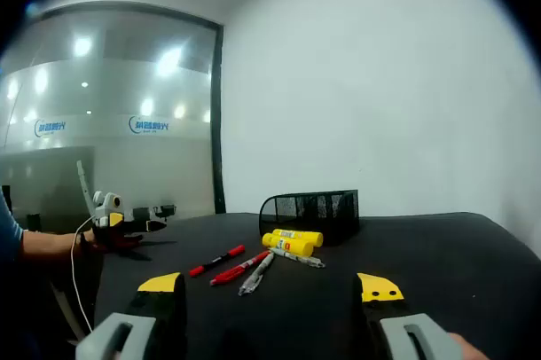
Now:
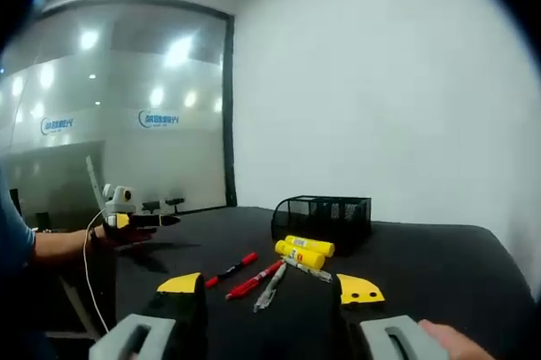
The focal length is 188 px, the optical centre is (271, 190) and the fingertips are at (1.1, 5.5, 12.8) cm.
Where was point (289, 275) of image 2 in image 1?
[277, 263]
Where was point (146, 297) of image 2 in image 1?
[129, 295]
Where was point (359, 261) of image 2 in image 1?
[350, 249]
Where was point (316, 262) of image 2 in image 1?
[304, 249]
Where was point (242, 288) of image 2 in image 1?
[227, 274]
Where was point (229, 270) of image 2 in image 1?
[215, 260]
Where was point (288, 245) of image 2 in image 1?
[275, 236]
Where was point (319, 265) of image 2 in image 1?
[308, 253]
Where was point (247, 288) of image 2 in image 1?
[233, 275]
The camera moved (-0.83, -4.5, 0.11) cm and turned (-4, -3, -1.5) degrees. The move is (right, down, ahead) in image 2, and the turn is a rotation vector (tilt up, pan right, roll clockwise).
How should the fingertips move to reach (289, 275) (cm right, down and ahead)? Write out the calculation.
Match in image 1: (277, 263)
Lens distortion: too large to triangulate
Depth ≈ 28.5 cm
Right of the camera ≈ 3.0 cm
Down from the camera ≈ 14.0 cm
Offset = (right, down, depth) - fingertips = (3.0, 14.0, 28.5) - (1.1, 5.5, 12.8) = (1.9, 8.5, 15.7) cm
Between the fingers? no
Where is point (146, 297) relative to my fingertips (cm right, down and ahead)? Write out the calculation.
Match in image 1: (129, 295)
Lens distortion: too large to triangulate
Depth ≈ 19.9 cm
Right of the camera ≈ -18.5 cm
Down from the camera ≈ 15.9 cm
Offset = (right, down, depth) - fingertips = (-18.5, 15.9, 19.9) - (1.1, 5.5, 12.8) = (-19.6, 10.4, 7.1) cm
Between the fingers? no
